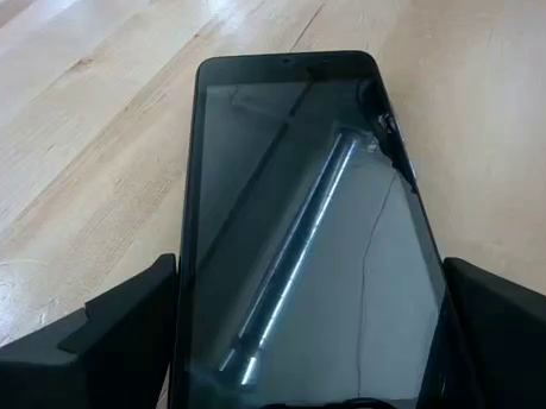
> please estimate depth for the black phone near (305, 228)
97 millimeters
> please estimate depth for point (328, 401)
78 millimeters
> please estimate depth for point (123, 102)
177 millimeters
> please estimate depth for point (449, 249)
118 millimeters
> please estimate depth for point (43, 293)
123 millimeters
> please estimate depth for point (202, 265)
94 millimeters
> Which is nearer to us in this shot, point (55, 270) or point (427, 369)?
point (427, 369)
